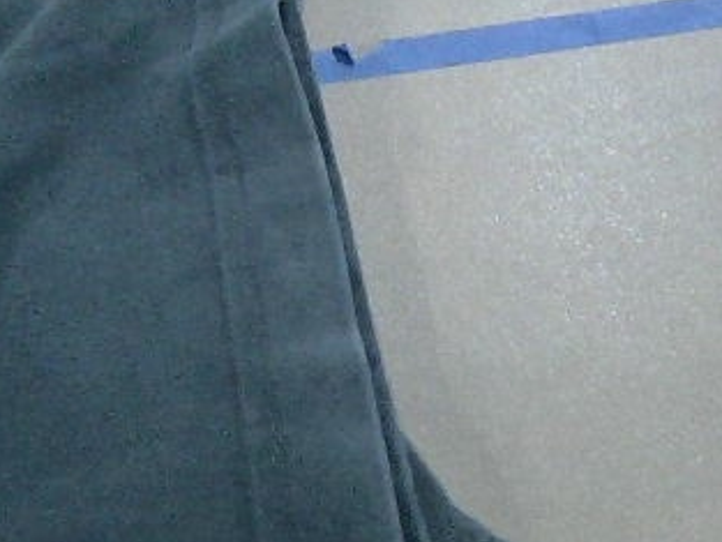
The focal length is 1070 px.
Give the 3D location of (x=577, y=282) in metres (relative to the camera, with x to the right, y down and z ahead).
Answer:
(0.041, 0.002, 0.202)

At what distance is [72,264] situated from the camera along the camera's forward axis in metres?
0.206

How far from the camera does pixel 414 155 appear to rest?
22.2 centimetres

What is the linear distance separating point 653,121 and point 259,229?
8.5cm

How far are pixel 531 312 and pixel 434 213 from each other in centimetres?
3.0

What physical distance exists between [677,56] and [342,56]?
73mm

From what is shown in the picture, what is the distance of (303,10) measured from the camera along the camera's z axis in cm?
24.7

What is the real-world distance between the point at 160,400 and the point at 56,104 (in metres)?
0.072

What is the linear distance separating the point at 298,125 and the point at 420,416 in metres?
0.063

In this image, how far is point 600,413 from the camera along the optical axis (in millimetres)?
187

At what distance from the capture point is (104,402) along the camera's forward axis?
191 millimetres

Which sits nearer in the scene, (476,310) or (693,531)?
(693,531)

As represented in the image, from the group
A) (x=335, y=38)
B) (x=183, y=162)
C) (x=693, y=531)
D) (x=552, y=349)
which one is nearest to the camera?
(x=693, y=531)

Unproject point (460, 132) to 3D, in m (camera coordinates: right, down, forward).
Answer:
(0.021, -0.029, 0.224)

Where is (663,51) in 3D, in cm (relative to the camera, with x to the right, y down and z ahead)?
(6.6, -4.8, 23.2)

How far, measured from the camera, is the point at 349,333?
7.43 inches

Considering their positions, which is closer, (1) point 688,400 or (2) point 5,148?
(1) point 688,400

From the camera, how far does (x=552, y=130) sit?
0.731 feet

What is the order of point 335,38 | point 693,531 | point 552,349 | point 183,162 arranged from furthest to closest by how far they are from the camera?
point 335,38 > point 183,162 > point 552,349 > point 693,531

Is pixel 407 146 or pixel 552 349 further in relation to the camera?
pixel 407 146

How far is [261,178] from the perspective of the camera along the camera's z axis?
0.209 meters

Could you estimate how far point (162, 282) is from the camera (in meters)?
0.202

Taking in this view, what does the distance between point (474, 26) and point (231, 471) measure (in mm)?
116
